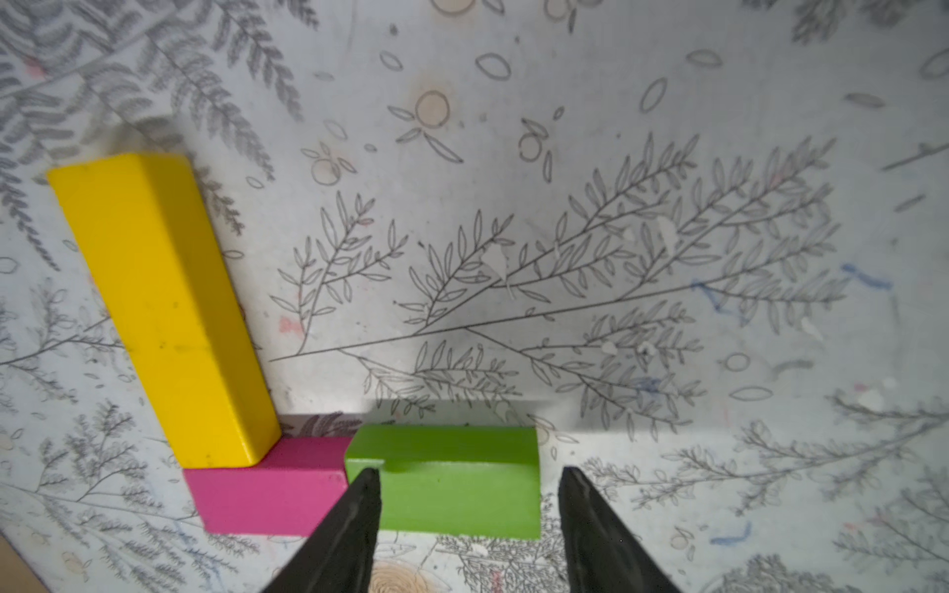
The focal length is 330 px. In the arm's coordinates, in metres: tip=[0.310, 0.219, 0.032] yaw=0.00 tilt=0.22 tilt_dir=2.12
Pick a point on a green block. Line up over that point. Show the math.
Green block: pixel (451, 483)
Where the gripper would land: (473, 474)
Error right in the picture: about -0.007 m
Error up in the picture: about -0.004 m
Picture right, in the arm's axes = (cos(yaw), sin(yaw)) = (cos(0.00), sin(0.00)) = (1.000, 0.000)
Picture up, in the arm's axes = (-sin(yaw), cos(yaw)) = (0.000, 1.000)
Move = error right * picture right + error up * picture up = -0.007 * (1.000, 0.000) + (-0.004) * (0.000, 1.000) = (-0.007, -0.004) m
Target = tip + move = (0.310, 0.219) + (-0.007, -0.004) = (0.303, 0.215) m
Distance to move = sqrt((-0.007)^2 + (-0.004)^2) = 0.008 m
Already lined up (within 0.02 m)? 0.008 < 0.02, so yes
